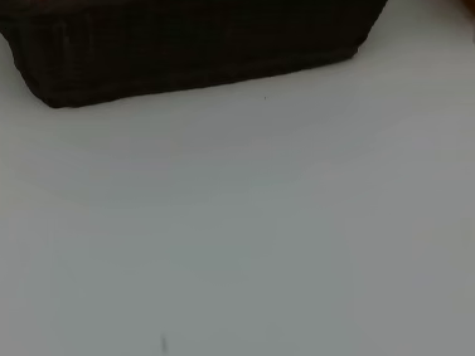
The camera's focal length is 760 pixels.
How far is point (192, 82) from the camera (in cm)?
51.9
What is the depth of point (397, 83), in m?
0.540
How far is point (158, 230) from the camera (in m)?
0.457
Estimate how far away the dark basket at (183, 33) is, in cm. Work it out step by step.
True size: about 23.9 cm
Opposite edges: (8, 42), (363, 42)
Size in the image = 363 - 8 = 355 px
Distance = focal length * true size / size in the image = 760 * 23.9 / 355 = 51.2 cm
